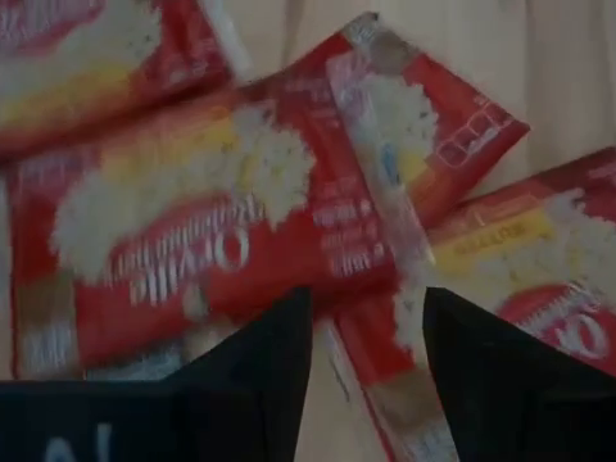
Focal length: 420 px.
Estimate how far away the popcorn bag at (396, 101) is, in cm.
20.4
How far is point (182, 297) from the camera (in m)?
0.161
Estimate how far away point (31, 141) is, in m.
0.189
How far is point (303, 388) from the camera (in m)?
0.090
